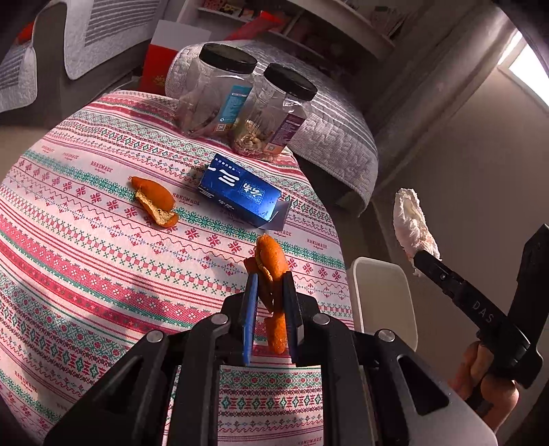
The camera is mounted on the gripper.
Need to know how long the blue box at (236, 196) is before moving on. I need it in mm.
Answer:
107 mm.
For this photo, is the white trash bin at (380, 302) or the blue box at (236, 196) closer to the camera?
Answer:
The blue box.
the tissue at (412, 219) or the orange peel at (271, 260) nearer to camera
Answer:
The orange peel.
